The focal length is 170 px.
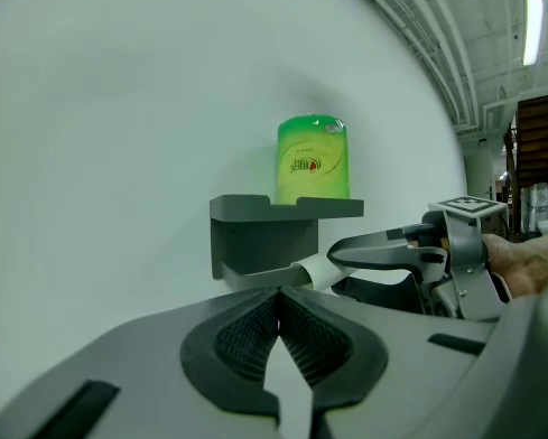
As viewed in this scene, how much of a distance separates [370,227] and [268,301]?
0.327 metres

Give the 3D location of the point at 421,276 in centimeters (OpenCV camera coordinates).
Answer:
(12.9, 5.3, 11.8)

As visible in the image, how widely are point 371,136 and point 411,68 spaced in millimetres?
959

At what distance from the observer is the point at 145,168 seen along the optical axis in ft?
0.508

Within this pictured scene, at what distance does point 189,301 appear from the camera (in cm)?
18.4

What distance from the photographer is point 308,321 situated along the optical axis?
0.245 feet

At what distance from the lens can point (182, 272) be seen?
180mm

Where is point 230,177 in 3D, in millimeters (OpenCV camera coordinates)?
(-54, -51, 200)

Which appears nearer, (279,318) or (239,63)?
(279,318)

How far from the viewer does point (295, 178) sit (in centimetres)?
17.2

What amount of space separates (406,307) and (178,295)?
239 mm

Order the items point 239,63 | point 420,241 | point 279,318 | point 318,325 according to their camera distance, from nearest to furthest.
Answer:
point 318,325
point 279,318
point 420,241
point 239,63

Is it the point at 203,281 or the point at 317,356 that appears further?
the point at 203,281

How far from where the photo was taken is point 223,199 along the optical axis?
121 mm

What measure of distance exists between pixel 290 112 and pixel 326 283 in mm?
247

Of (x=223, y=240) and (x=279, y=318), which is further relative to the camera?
(x=223, y=240)

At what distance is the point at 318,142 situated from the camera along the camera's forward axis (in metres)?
0.162

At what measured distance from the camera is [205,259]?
0.630 feet

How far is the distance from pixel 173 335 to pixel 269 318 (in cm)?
5.6

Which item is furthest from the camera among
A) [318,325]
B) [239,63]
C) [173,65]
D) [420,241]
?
[239,63]

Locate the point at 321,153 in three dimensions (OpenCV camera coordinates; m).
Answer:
(0.049, -0.067, 0.162)

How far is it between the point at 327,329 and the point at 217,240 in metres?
0.162

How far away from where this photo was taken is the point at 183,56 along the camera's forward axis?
0.503ft
